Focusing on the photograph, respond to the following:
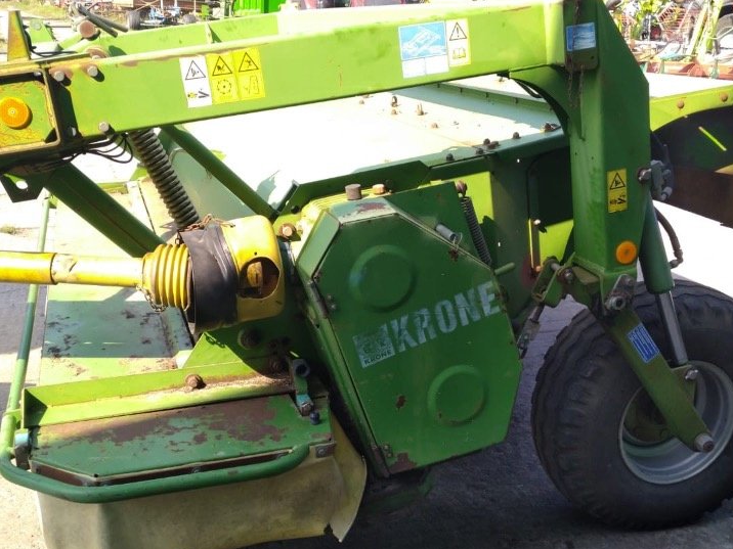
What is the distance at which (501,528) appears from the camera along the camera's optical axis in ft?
9.19

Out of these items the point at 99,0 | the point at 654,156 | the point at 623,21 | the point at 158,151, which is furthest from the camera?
the point at 99,0

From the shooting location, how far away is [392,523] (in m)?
2.83

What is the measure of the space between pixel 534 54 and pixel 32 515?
91.7 inches

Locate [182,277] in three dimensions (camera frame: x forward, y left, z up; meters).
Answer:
(2.08, 0.47, -0.01)

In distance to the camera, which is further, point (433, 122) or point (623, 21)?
point (623, 21)

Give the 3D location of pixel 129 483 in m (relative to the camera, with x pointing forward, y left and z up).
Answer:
(1.94, 0.56, -0.50)

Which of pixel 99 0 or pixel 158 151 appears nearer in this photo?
pixel 158 151

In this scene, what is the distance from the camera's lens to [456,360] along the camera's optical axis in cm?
228

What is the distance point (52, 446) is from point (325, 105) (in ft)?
7.27

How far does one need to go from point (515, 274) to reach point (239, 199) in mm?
1020

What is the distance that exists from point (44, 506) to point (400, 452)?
935 millimetres

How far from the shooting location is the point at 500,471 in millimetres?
3155

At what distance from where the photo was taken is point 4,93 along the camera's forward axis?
1861 millimetres

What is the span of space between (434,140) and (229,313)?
3.99 feet

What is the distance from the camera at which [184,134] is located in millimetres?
2873

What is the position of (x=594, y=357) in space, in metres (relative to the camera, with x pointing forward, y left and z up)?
(2.53, -0.71, -0.26)

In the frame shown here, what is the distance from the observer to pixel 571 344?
255cm

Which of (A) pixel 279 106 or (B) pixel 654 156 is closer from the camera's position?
(A) pixel 279 106

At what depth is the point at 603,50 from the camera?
223cm

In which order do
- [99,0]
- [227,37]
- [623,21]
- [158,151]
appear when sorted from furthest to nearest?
[99,0] → [623,21] → [227,37] → [158,151]

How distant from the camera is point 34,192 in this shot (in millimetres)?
2338

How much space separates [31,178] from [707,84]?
7.89 feet
